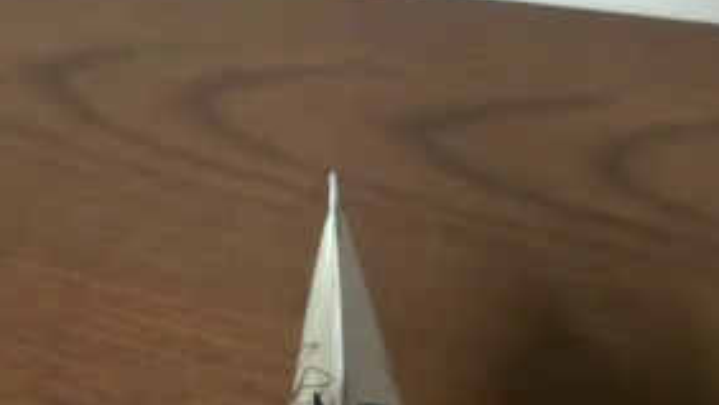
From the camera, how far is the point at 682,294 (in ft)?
1.114

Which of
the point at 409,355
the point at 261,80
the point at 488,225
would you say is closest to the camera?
the point at 409,355

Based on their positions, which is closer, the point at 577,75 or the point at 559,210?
the point at 559,210

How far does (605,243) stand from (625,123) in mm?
71

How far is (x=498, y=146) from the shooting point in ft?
1.281

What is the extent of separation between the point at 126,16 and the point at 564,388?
30.9 centimetres

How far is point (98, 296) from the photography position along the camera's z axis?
35.1cm

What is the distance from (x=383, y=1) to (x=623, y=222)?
184mm

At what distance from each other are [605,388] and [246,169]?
0.605 ft

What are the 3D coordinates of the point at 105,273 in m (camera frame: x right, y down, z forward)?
(-0.110, 0.031, 0.358)

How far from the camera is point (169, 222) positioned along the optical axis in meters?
0.373

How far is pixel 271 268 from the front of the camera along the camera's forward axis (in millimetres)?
356

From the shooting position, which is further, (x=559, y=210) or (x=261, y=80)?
(x=261, y=80)

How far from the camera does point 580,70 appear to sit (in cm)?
41.8

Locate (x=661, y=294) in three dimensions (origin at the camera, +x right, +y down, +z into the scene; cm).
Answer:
(12.2, 3.7, 34.0)

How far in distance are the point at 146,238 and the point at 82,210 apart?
1.44 inches

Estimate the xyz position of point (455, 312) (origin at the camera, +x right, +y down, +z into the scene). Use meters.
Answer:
(0.039, 0.044, 0.339)

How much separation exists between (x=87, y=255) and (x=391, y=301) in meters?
0.136

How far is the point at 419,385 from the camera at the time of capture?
0.321 meters

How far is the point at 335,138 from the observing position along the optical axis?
0.399 meters

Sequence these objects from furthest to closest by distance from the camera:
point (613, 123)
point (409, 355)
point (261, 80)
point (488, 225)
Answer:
point (261, 80) → point (613, 123) → point (488, 225) → point (409, 355)

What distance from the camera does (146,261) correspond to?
36.1 cm

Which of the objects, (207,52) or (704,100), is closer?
(704,100)
